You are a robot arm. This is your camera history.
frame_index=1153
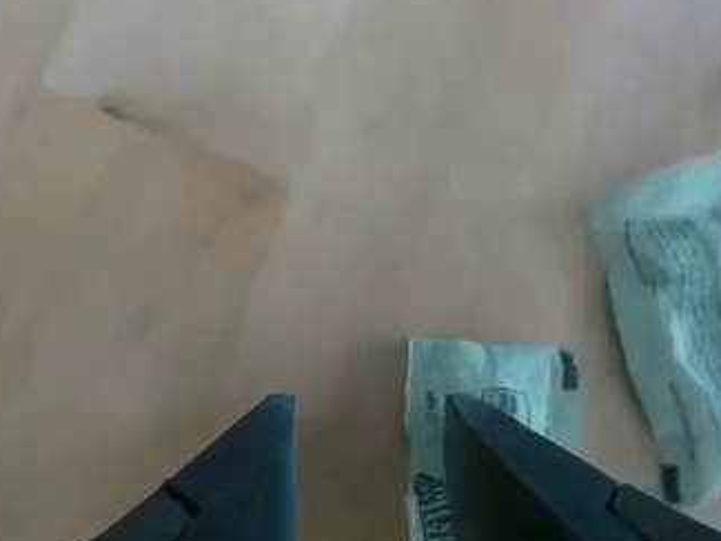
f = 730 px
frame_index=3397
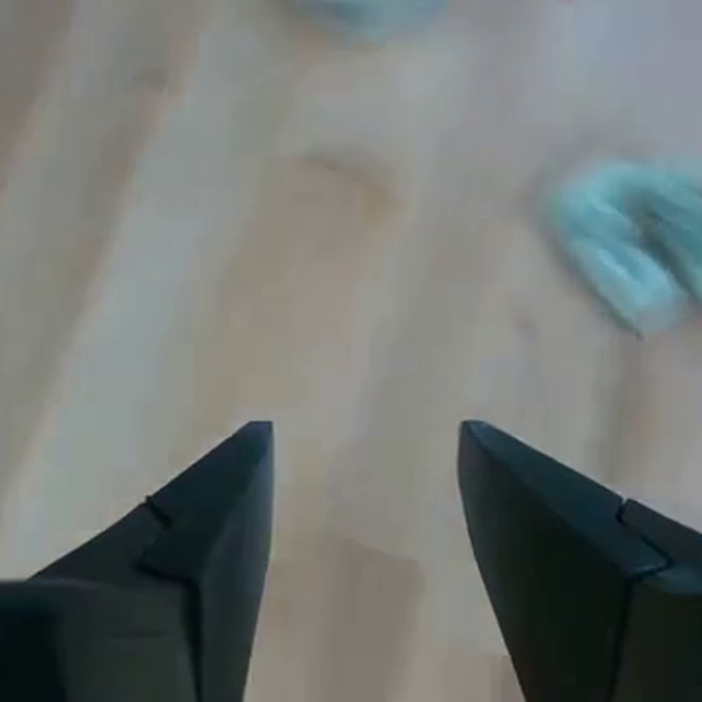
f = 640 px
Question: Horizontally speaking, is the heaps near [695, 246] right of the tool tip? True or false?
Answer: true

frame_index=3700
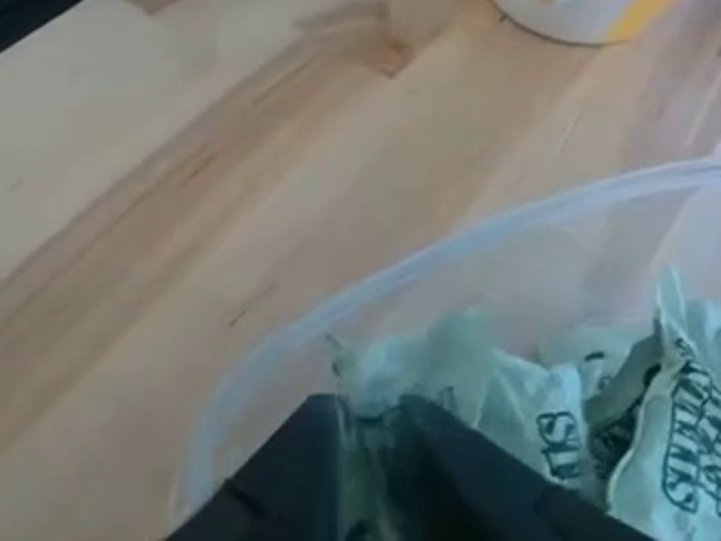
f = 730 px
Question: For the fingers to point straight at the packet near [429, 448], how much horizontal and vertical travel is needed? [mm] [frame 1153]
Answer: right by 7 mm and down by 2 mm

